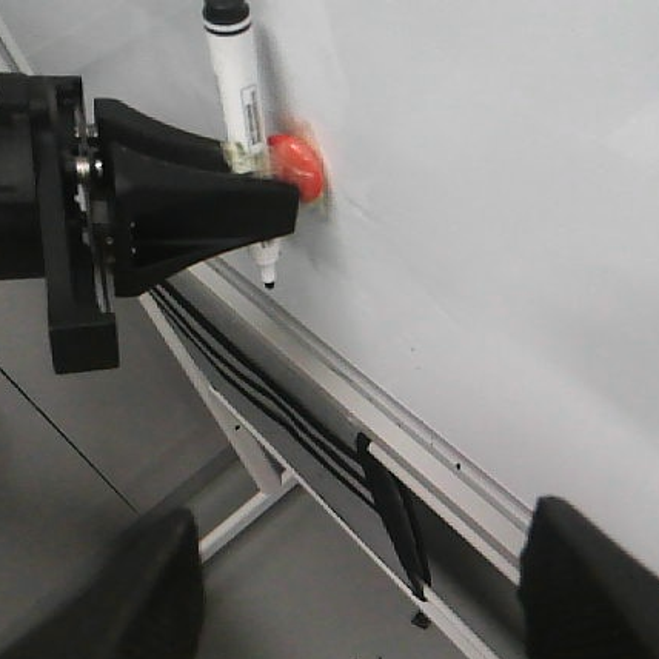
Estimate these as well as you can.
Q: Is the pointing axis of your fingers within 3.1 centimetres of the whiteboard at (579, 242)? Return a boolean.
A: False
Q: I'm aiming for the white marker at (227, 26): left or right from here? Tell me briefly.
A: Left, that's it.
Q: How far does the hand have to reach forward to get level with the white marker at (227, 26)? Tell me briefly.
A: Around 18.0 centimetres forward.
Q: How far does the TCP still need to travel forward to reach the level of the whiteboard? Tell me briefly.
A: The whiteboard: 9.4 centimetres.
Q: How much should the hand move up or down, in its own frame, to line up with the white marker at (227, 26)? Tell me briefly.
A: I'd say 8.4 centimetres up.
